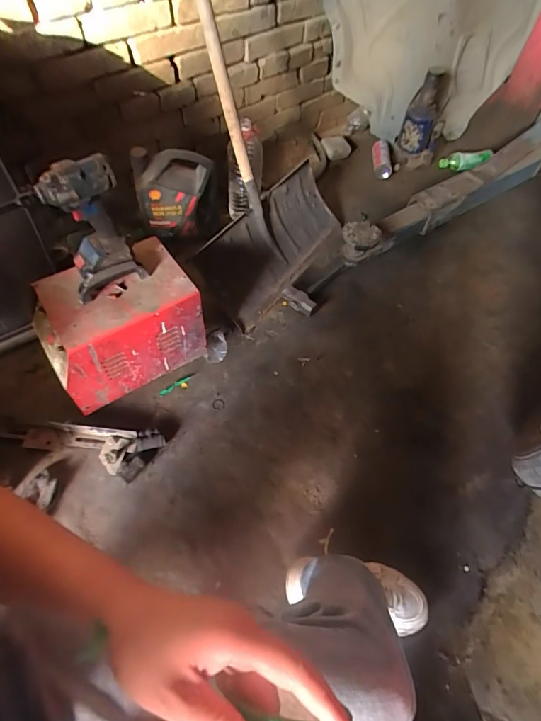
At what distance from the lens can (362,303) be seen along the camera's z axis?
1.233m

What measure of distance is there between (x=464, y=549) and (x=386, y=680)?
589mm

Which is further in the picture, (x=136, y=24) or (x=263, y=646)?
(x=136, y=24)

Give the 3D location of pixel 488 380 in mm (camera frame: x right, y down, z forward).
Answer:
(583, 54, 1113)

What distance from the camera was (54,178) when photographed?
0.687 meters

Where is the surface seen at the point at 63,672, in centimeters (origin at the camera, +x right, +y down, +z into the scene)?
(-18.4, 27.6, 37.0)

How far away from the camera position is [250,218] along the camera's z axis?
115.9cm

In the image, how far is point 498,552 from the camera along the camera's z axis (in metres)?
0.887

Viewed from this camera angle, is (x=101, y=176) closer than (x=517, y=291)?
Yes

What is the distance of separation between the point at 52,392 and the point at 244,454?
505 millimetres

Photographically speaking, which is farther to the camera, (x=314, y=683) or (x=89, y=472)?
(x=89, y=472)

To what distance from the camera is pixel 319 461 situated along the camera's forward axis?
987 mm

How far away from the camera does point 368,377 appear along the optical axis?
112.1 cm

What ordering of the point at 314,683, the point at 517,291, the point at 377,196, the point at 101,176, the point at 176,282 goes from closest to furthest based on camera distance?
the point at 314,683, the point at 101,176, the point at 176,282, the point at 517,291, the point at 377,196

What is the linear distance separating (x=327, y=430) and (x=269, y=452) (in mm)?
155

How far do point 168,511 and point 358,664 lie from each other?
2.042 ft

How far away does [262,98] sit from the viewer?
131.5 centimetres

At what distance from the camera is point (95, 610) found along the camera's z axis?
258 mm

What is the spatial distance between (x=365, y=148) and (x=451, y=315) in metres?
0.817

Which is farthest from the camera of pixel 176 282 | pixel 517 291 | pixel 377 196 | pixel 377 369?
pixel 377 196

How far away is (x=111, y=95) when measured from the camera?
3.468 ft

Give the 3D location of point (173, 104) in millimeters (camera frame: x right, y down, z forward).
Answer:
(-265, -698, 1138)

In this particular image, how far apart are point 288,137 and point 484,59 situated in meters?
0.879
